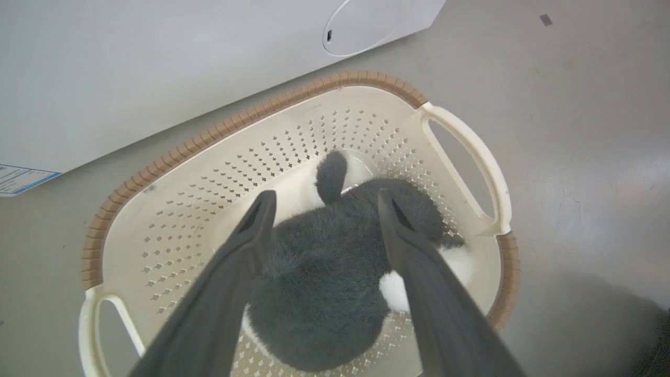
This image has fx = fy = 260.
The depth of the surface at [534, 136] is 379 mm.
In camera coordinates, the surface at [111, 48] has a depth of 197 mm.
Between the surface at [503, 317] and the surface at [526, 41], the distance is 440 mm.
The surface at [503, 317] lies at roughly 181 mm from the camera.
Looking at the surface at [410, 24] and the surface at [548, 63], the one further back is the surface at [548, 63].
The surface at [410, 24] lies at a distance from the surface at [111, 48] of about 321 mm.
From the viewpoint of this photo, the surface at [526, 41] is 402 mm away.
